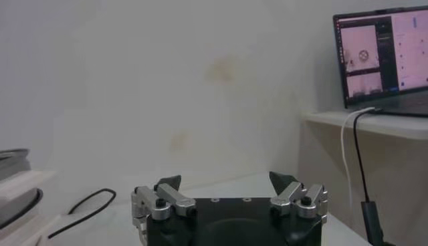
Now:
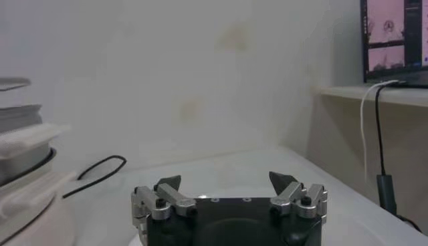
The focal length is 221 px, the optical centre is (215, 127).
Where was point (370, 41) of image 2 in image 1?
[347, 70]
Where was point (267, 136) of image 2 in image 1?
[256, 163]
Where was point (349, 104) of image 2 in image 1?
[333, 129]
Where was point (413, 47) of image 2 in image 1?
[389, 73]
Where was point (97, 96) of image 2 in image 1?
[89, 131]
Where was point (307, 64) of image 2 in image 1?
[291, 92]
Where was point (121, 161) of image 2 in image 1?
[111, 194]
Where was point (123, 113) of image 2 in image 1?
[114, 147]
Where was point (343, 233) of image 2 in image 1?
out of view
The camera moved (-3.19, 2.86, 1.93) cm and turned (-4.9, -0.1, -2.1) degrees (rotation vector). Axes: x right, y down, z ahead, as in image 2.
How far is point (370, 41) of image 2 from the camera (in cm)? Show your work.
Match in image 1: (347, 70)
Lens distortion: small
Corrected for the turn = (347, 70) rotated by (4.9, 0.1, 2.1) degrees = (353, 54)
Disparity in x = 353 − 370 = -17 px
Pixels from centre = 353 − 215 = 138 px
Depth = (focal length × move right − pixels from centre × move ahead) ÷ disparity = (221 × (-3.19) − 138 × 1.93) ÷ (-17) = (-704.99 − 266.34) ÷ (-17) = -971.33 ÷ (-17) = 57.1 cm
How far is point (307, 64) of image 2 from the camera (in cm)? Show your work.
Match in image 1: (291, 92)
Lens distortion: small
Corrected for the turn = (291, 92) rotated by (4.9, 0.1, 2.1) degrees = (294, 75)
Disparity in x = 294 − 307 = -13 px
Pixels from centre = 294 − 215 = 79 px
Depth = (focal length × move right − pixels from centre × move ahead) ÷ disparity = (221 × (-3.19) − 79 × 1.93) ÷ (-13) = (-704.99 − 152.47) ÷ (-13) = -857.46 ÷ (-13) = 66.0 cm
